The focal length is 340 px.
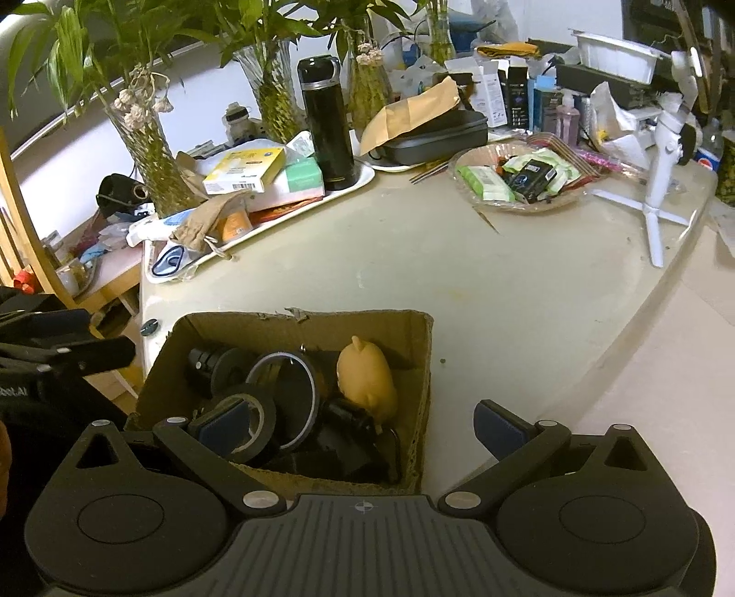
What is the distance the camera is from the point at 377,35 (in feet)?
3.141

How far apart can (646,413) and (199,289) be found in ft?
1.921

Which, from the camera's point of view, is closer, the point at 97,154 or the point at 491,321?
the point at 491,321

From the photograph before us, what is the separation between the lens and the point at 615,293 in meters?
0.331

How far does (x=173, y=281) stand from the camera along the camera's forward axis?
0.488 m

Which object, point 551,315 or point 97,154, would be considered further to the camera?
point 97,154

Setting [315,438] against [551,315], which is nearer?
[315,438]

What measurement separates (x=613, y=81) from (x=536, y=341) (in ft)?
2.291

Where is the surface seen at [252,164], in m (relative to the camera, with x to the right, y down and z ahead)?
(-0.179, -0.251, 0.500)

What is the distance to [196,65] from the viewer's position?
30.80 inches

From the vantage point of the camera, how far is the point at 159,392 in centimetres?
26.4

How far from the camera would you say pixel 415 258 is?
1.396 ft

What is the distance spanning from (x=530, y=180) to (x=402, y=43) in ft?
3.385

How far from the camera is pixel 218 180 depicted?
487 millimetres

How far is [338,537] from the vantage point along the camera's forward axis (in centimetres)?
4.7

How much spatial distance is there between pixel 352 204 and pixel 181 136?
800mm

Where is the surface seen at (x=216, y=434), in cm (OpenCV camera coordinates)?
(-4.8, 3.7, 10.0)

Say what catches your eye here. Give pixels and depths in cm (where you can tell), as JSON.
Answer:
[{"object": "black flask", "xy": [327, 123], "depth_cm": 49.4}, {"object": "yellow duck toy", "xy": [367, 378], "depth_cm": 25.1}, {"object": "white tray", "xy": [294, 215], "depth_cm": 51.7}, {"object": "brown cardboard box", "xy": [413, 367], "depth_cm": 29.5}, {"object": "black tape roll", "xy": [255, 425]}, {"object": "round black ring", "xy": [287, 394]}]
